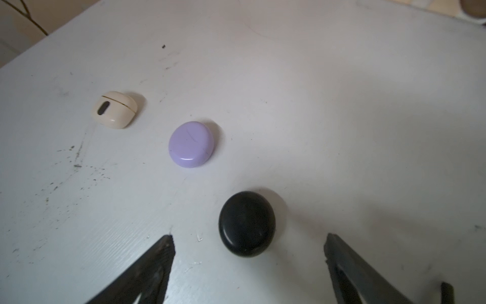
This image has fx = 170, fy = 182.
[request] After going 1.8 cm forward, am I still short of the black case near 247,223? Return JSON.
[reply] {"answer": true}
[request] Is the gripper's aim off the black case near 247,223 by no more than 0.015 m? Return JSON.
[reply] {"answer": false}
